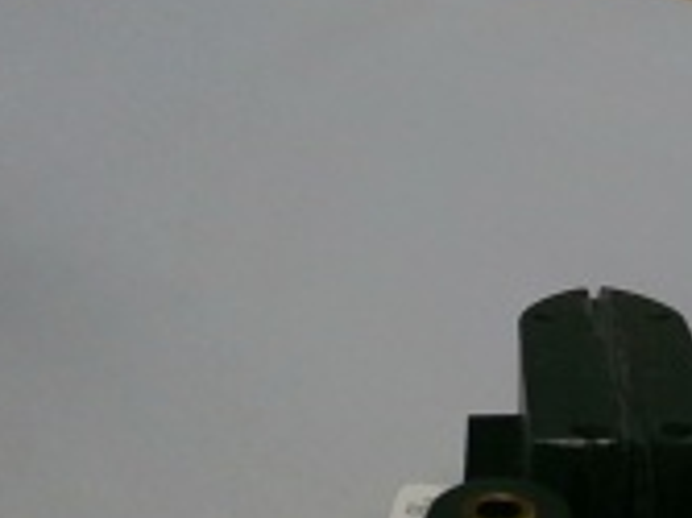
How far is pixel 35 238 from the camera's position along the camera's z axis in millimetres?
329

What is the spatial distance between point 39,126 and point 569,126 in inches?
8.20

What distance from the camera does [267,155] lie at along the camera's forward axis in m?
0.34

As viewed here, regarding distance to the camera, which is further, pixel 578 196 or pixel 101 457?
pixel 578 196

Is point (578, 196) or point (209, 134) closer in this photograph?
point (578, 196)

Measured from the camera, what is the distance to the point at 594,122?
325 millimetres

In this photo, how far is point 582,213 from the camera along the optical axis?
28.8cm

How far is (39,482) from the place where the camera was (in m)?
0.25

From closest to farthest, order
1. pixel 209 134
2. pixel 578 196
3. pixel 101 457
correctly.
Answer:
1. pixel 101 457
2. pixel 578 196
3. pixel 209 134

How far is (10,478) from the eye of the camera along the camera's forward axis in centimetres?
25.1

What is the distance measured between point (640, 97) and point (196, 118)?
0.17 meters

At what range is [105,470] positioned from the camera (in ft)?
0.81

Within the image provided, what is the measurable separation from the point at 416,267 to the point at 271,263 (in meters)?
0.05

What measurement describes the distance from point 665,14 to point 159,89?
0.699 ft

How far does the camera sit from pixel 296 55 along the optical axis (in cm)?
39.6

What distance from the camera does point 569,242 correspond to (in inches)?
11.00

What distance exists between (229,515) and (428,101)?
18.6 centimetres

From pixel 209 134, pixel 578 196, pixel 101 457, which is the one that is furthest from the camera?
pixel 209 134

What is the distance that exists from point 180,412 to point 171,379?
0.51 inches

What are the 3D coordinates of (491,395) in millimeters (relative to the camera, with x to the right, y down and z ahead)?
(39, 37, 239)

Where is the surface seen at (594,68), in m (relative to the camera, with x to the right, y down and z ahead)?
(0.099, -0.076, 0.351)

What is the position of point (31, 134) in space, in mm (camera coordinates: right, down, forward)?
(-119, -48, 380)
